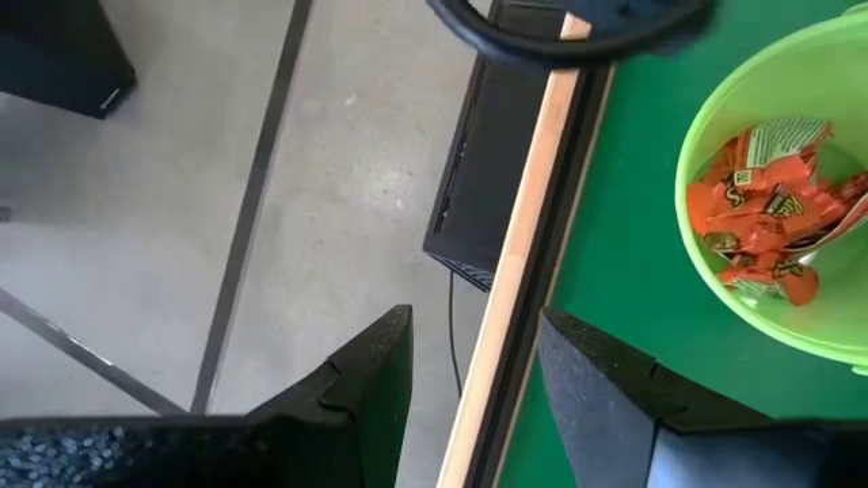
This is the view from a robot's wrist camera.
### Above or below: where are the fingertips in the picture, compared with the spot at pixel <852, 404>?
Above

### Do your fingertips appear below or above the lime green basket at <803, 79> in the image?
Below

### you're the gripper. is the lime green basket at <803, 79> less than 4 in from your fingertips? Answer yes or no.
No

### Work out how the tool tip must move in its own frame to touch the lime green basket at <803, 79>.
6.7 in right, 2.4 in up, 5.3 in forward

